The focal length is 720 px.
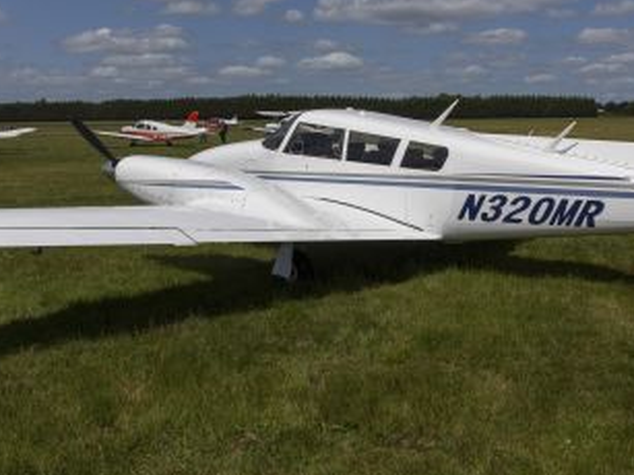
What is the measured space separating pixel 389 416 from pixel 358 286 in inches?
152

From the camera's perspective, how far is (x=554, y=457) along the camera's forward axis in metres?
5.02

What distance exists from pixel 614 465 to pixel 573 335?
2593 mm

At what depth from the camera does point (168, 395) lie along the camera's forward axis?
6181 millimetres

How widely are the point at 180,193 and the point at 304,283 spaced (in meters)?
2.12

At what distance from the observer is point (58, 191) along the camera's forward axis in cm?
1979

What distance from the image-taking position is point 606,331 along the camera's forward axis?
7.46 meters

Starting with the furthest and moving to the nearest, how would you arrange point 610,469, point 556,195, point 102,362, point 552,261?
point 552,261 → point 556,195 → point 102,362 → point 610,469

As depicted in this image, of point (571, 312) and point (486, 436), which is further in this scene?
point (571, 312)

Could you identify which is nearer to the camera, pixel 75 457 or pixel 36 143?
pixel 75 457

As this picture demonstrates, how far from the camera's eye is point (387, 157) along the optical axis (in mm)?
9679

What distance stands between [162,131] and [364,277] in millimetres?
34178

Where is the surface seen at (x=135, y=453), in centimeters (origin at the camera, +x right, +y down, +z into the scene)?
(-126, 150, 533)

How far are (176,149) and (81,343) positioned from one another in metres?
31.9

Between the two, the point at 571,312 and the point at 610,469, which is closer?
the point at 610,469

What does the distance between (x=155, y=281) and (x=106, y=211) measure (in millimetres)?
1695

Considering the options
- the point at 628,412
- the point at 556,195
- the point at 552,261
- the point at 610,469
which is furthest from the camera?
the point at 552,261

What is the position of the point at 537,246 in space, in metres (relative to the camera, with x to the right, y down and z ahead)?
(3.63, 0.14, 11.66)

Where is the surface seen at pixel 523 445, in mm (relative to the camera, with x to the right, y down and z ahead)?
(1483, 1470, 5219)

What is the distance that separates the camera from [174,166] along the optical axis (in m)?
10.2

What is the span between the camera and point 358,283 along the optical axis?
31.5 feet

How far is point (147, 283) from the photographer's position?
9.96 metres

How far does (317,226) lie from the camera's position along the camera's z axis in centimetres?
926
